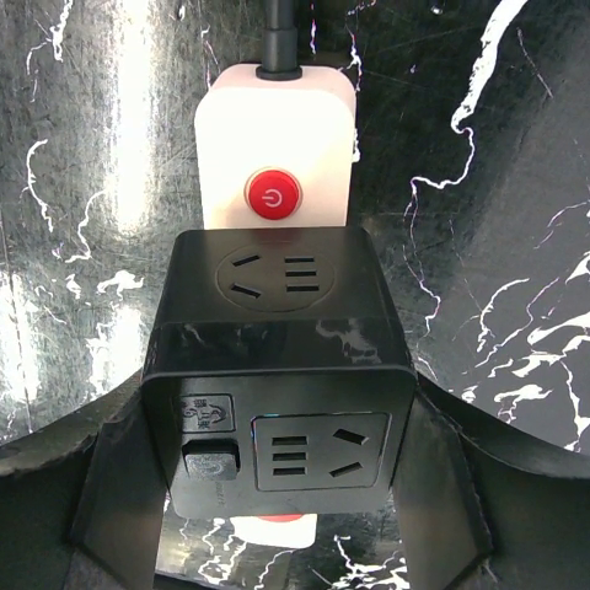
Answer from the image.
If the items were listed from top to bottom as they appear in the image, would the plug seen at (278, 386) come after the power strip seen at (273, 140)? yes
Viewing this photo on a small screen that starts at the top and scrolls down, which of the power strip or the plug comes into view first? the power strip
